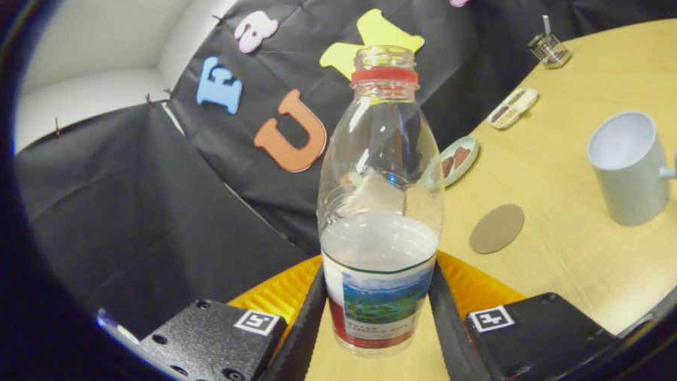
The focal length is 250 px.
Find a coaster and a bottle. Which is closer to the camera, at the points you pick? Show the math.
Coaster: pixel (497, 229), depth ≈ 31.6 cm
Bottle: pixel (383, 186), depth ≈ 9.3 cm
Compare the depths: 9.3 < 31.6
Answer: bottle
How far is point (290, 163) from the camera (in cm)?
100.6
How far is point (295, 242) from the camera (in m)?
1.02
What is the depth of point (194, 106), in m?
1.11
